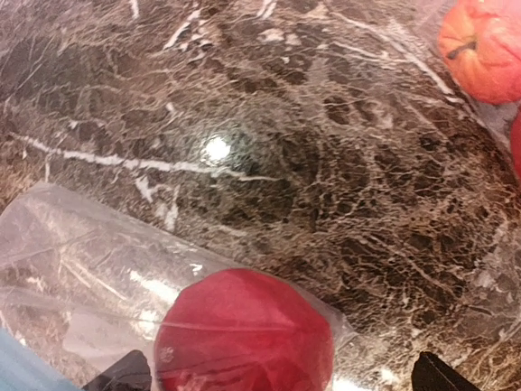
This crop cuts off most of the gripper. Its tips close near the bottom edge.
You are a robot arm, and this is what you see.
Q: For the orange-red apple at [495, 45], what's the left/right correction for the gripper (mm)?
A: right 101
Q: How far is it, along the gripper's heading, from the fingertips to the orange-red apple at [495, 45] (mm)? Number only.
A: 70
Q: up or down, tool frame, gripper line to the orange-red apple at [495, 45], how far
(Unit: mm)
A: up 115
